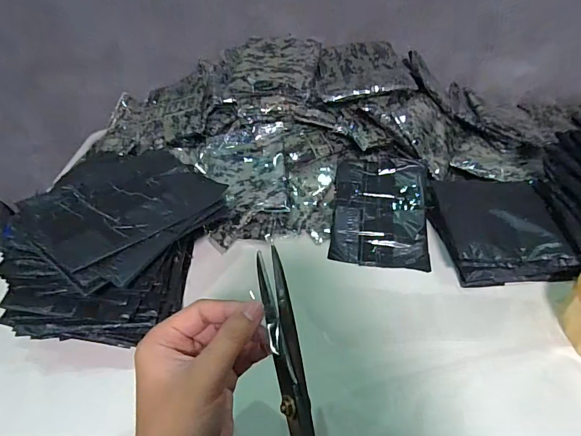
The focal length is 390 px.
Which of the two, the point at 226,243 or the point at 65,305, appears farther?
the point at 226,243

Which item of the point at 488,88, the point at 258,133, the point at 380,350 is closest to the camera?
the point at 380,350

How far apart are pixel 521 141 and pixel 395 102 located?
214mm

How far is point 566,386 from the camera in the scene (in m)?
0.378

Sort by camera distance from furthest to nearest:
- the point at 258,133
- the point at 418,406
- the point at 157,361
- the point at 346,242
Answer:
1. the point at 258,133
2. the point at 346,242
3. the point at 418,406
4. the point at 157,361

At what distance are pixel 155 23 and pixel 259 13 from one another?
198 mm

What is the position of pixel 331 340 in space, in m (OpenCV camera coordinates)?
(0.046, 0.139, 0.436)

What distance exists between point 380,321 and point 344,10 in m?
0.528

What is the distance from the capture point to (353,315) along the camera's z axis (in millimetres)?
462

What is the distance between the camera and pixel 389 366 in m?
0.414

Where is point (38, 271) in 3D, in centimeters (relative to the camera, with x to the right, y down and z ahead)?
(-25.8, 5.5, 39.5)

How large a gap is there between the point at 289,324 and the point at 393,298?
9.59 inches

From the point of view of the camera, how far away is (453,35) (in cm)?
67.4

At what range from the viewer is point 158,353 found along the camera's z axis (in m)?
0.257

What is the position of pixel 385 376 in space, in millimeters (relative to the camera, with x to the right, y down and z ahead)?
(100, 167, 407)

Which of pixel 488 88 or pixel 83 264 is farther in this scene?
pixel 488 88

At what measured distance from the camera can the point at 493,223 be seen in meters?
0.480

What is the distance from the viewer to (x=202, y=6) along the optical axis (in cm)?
65.9

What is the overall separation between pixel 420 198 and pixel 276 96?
0.260 meters

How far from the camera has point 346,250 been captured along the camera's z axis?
526 mm

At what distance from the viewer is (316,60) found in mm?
603

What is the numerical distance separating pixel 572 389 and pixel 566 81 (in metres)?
0.575

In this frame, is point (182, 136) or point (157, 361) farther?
point (182, 136)
